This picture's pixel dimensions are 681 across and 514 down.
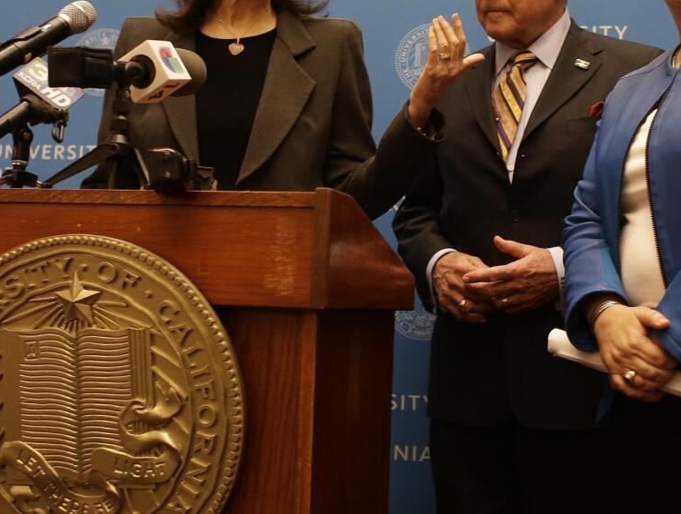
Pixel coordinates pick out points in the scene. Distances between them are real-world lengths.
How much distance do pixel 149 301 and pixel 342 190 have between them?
68 cm

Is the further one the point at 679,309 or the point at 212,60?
the point at 212,60

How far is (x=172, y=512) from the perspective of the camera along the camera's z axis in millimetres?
1474

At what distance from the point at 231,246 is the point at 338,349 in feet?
0.73

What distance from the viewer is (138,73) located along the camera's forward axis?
1509 mm

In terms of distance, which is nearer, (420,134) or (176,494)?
(176,494)

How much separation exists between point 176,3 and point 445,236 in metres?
0.77

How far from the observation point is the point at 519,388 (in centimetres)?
213

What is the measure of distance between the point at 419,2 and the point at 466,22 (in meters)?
0.14

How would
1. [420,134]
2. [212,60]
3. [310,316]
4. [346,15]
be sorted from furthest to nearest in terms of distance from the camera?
[346,15] > [212,60] > [420,134] > [310,316]

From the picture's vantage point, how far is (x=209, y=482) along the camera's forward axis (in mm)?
1459

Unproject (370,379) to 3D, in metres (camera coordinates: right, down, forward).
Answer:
(0.05, 0.19, 1.74)

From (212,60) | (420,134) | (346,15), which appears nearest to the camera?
(420,134)

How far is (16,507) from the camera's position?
1.55m

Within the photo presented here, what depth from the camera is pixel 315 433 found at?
1.47 m

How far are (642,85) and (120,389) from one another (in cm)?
105

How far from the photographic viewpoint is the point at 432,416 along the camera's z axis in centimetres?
231

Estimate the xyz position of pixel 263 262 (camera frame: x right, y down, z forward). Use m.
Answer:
(-0.10, 0.01, 1.47)

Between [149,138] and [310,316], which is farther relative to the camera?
[149,138]

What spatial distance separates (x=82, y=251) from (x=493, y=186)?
3.27ft

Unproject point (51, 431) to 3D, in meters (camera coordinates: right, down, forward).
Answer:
(-0.39, 0.24, 1.53)

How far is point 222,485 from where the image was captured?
57.2 inches

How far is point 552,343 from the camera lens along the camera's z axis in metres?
1.83
